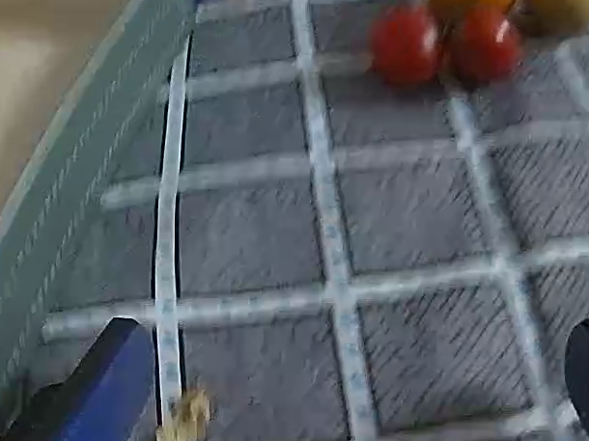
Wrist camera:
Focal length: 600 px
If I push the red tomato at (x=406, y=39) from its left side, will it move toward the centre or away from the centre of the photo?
away from the centre

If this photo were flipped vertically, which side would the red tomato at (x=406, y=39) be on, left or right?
right

